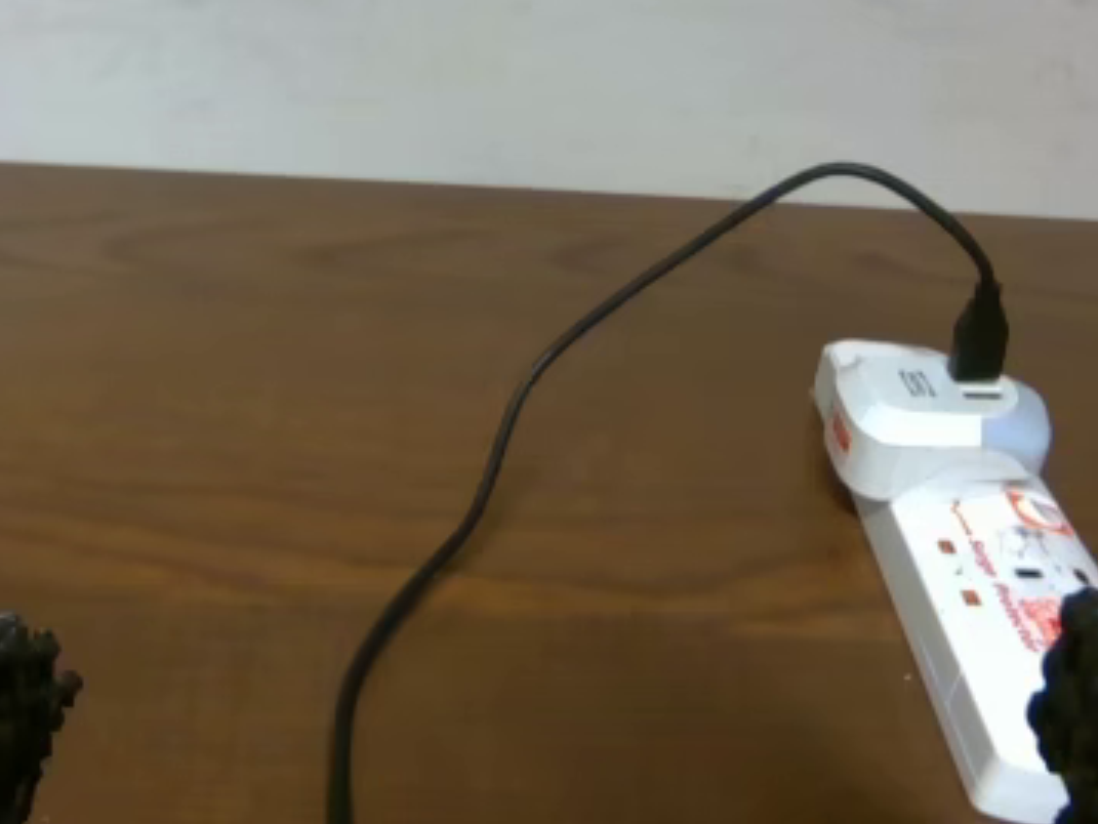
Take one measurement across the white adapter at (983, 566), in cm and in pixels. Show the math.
Actual size ~ 6.3 cm
Opposite edges: (896, 602), (1072, 530)
Apparent size = sqrt((1072 - 896)**2 + (602 - 530)**2) = 190 px
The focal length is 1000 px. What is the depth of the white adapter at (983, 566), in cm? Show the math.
Distance from the camera = focal length * actual size / apparent size = 1000 * 6.3 / 190 = 33.2 cm
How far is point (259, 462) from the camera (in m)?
0.382
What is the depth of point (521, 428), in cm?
40.7
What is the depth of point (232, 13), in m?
0.575
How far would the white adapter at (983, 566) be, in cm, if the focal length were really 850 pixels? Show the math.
Distance from the camera = focal length * actual size / apparent size = 850 * 6.3 / 190 = 28.2 cm
